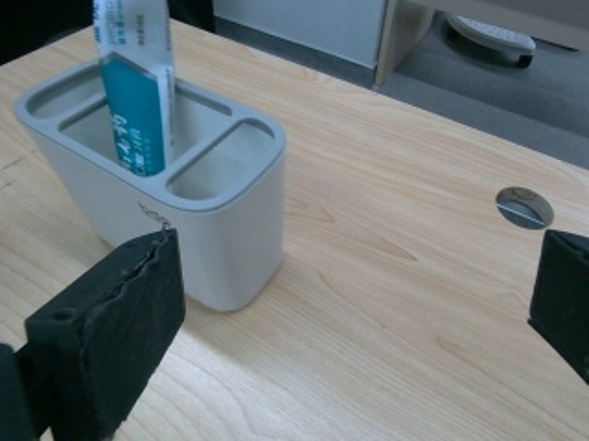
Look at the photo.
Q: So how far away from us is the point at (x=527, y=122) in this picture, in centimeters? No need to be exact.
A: 140 centimeters.
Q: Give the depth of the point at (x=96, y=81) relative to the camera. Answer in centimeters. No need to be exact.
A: 27 centimeters.
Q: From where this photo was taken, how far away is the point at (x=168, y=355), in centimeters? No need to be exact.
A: 25 centimeters.
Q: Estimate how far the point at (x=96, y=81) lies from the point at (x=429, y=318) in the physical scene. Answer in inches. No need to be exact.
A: 11 inches.
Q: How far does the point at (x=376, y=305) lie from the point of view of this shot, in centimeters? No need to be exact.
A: 27 centimeters.
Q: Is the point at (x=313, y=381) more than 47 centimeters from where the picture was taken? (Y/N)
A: N.
